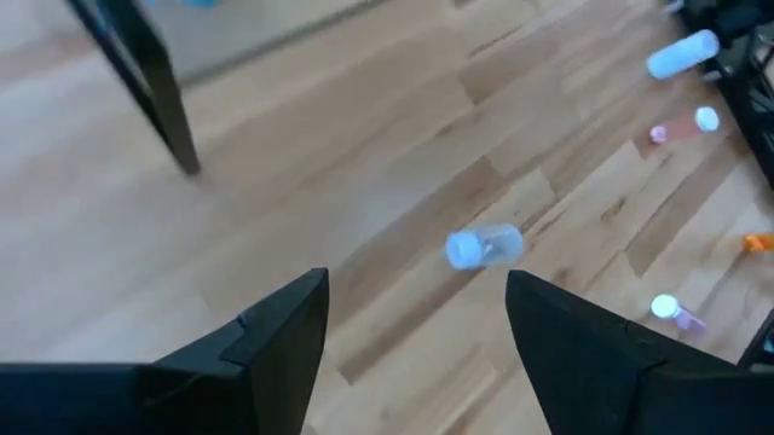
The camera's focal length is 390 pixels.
Operator: my fingertips and the round white cap @ (463, 242), less than 100 mm apart? Answer yes or no.
Robot: No.
Operator: Say whether I should move up or down, in my camera's view, to point at the pink bottle @ (668, 309).
Robot: Down.
Operator: How far sideways must you move the gripper to be aligned with the pink bottle @ (668, 309)?
Robot: Right by 298 mm.
Operator: Project the fingertip-to-pink bottle @ (668, 309) vector onto the approach axis: how long is it?
Robot: 275 mm.
